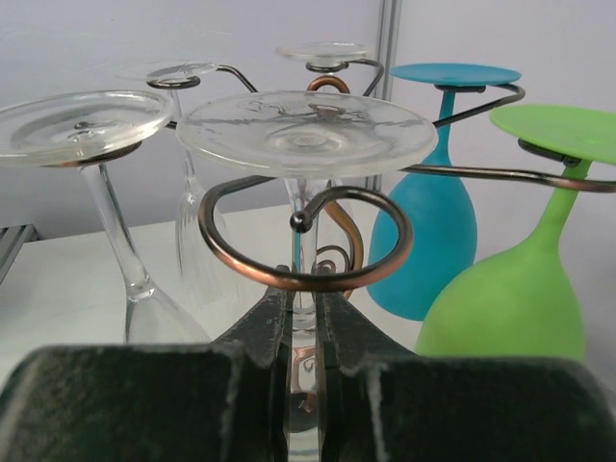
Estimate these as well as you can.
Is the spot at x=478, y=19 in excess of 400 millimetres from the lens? yes
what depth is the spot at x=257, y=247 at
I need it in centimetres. 67.4 centimetres
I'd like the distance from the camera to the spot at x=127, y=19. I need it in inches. 24.3 inches
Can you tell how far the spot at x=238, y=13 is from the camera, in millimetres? 665 millimetres
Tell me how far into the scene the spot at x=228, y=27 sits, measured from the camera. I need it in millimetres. 670 millimetres
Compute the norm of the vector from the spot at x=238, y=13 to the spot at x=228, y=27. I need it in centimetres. 2.9 centimetres
